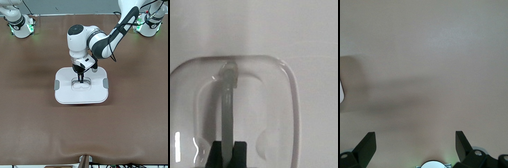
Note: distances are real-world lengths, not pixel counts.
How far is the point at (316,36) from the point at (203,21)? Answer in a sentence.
A straight line from the point at (316,36) to the point at (203,21) would be 8 cm long.
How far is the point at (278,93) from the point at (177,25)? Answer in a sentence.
A straight line from the point at (278,93) to the point at (177,25) would be 8 cm long.
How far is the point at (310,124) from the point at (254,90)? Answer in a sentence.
A straight line from the point at (310,124) to the point at (254,90) would be 5 cm long.
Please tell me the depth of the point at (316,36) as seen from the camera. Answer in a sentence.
Along the camera's viewing axis, the point at (316,36) is 19 cm out.
